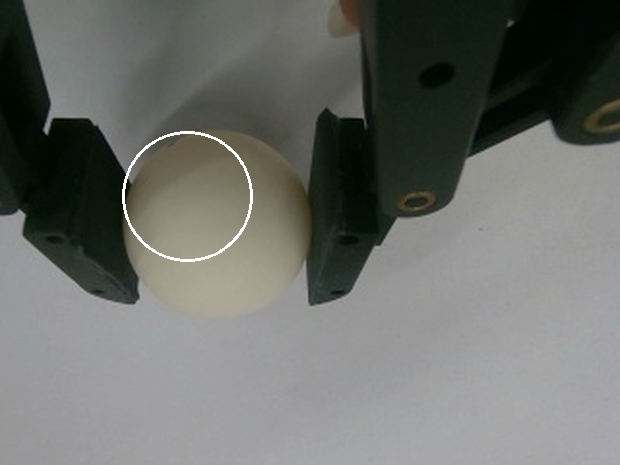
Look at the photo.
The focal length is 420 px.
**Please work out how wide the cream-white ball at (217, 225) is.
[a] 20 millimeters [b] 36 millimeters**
b

